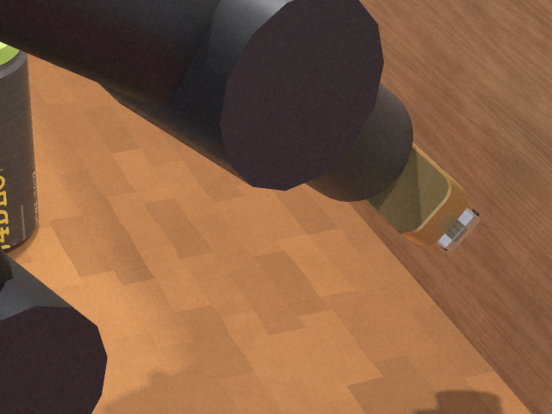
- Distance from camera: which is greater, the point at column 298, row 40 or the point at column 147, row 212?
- The point at column 147, row 212
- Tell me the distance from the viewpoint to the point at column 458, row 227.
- 0.853 meters
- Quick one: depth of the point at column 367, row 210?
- 1.173 meters
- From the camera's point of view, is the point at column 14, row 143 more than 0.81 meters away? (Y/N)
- Y
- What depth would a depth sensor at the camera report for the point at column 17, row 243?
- 1.139 meters
